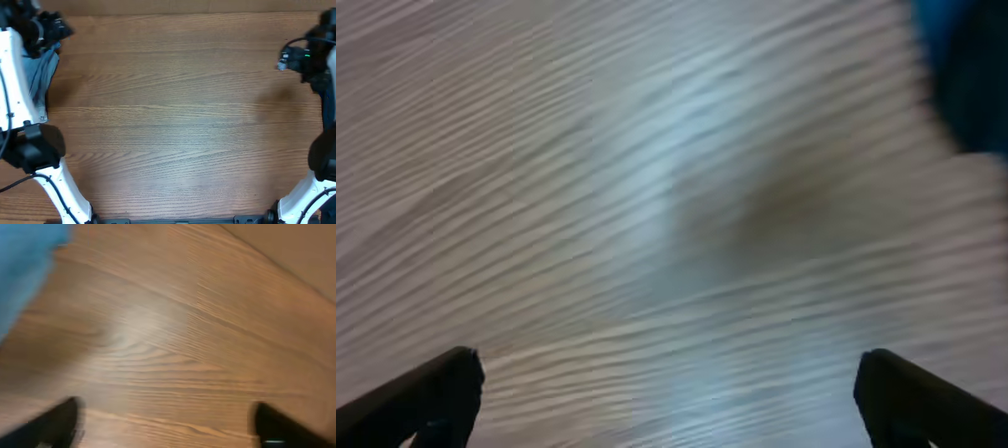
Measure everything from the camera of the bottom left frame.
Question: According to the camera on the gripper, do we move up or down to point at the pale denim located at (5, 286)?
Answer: Up.

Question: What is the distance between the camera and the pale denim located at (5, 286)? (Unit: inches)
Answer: 9.2 inches.

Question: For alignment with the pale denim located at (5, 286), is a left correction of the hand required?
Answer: Yes.

